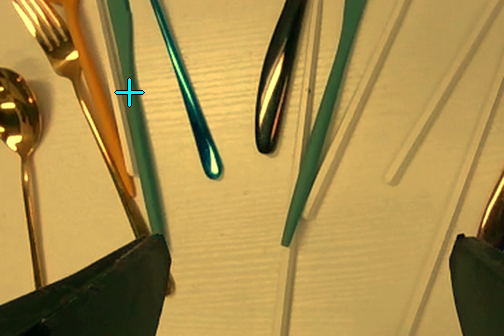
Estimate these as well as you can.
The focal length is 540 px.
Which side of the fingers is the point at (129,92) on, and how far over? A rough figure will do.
11cm left
